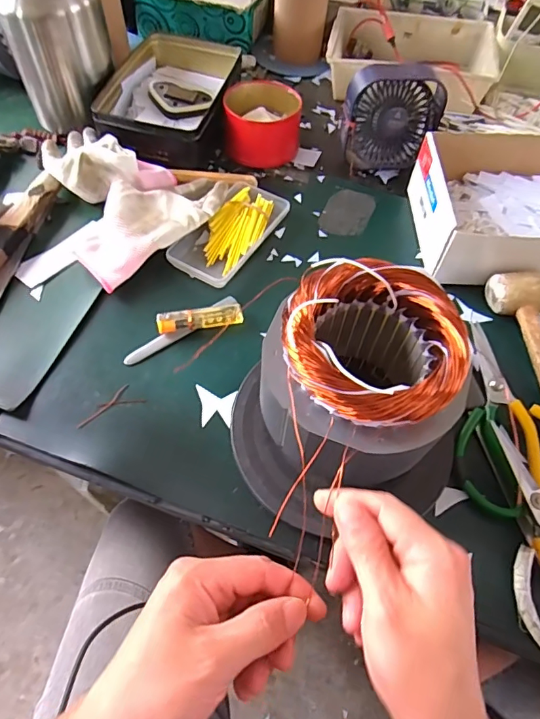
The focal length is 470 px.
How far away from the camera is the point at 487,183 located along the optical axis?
0.589 meters

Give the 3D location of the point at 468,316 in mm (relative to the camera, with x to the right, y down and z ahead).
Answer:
(216, -47, 517)

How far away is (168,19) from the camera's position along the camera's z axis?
771mm

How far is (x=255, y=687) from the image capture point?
0.854 ft

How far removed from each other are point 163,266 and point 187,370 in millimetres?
131

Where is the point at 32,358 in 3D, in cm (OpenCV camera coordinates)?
(-23.5, -0.1, 46.8)

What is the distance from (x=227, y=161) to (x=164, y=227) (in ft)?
0.672

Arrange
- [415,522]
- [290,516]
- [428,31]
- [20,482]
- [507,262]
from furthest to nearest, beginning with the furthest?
1. [20,482]
2. [428,31]
3. [507,262]
4. [290,516]
5. [415,522]

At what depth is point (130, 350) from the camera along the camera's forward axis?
0.482 meters

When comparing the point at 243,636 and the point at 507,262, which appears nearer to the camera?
the point at 243,636

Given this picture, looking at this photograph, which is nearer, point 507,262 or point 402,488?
point 402,488

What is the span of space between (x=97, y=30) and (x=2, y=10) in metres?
0.105

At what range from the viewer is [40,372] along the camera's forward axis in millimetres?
461

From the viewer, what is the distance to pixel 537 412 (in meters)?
0.427

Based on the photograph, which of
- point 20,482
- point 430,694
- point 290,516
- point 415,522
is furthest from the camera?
point 20,482

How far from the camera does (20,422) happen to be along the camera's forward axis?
1.427 feet

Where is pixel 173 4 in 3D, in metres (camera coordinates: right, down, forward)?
(-0.155, -0.570, 0.760)

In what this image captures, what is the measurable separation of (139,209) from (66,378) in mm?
208

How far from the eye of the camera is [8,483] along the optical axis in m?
1.196

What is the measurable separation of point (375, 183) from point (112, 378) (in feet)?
1.407

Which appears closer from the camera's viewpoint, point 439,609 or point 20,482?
point 439,609

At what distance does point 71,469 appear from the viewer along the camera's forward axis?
16.50 inches

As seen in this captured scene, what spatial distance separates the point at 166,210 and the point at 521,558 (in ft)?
1.591
